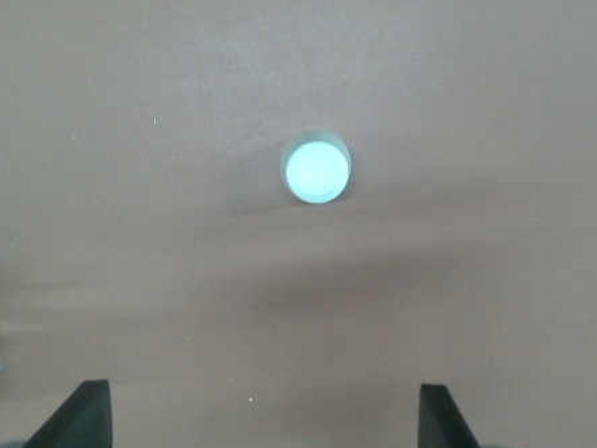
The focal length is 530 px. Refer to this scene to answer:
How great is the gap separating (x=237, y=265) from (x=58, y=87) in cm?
26.3

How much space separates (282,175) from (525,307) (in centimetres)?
30.5

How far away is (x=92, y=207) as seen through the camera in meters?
0.561

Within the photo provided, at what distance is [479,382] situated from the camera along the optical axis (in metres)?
0.593

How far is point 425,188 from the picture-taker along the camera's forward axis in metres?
0.552

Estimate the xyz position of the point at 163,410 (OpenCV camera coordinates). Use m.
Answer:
(-0.154, 0.213, 0.605)

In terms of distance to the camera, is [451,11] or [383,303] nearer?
[451,11]

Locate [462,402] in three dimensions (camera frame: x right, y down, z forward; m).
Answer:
(0.186, 0.203, 0.598)

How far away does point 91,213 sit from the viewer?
1.845 ft

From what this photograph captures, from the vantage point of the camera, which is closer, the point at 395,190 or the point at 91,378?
the point at 395,190

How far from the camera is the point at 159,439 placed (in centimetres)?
61.2

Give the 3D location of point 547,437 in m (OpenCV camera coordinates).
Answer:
(0.288, 0.247, 0.606)

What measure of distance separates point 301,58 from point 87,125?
233mm

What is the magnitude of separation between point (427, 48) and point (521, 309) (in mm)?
301

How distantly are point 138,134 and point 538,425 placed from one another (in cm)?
55.2

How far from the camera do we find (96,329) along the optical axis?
1.926ft

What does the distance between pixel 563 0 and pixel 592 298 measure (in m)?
0.318

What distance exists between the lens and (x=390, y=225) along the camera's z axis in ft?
1.838

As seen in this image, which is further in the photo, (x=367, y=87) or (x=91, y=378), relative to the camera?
(x=91, y=378)

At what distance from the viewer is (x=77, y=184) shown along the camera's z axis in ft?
1.826

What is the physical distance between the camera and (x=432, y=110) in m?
0.536
